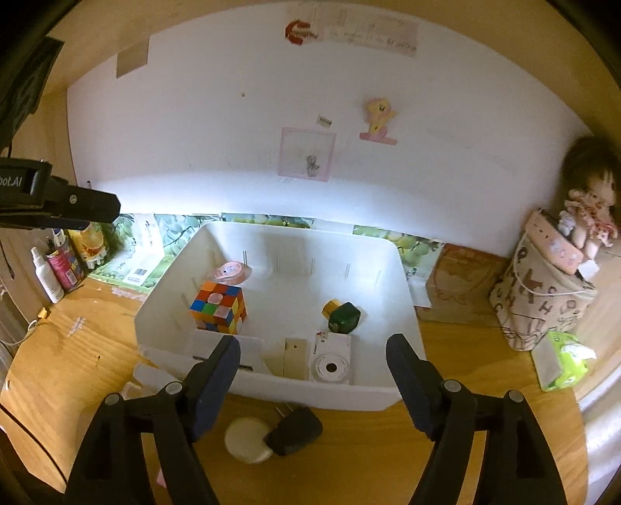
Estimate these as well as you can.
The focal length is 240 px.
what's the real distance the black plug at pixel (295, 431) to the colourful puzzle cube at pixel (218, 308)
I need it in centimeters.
The distance is about 16.8 cm.
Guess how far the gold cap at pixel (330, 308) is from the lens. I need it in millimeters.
Depth: 322 mm.
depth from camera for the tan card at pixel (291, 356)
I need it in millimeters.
Close to 279 mm.
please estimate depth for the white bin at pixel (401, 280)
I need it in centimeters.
30.3 cm from the camera.
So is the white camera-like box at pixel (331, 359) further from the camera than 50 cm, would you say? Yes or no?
no
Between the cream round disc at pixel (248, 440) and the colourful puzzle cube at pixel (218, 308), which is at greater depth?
My answer is the colourful puzzle cube.
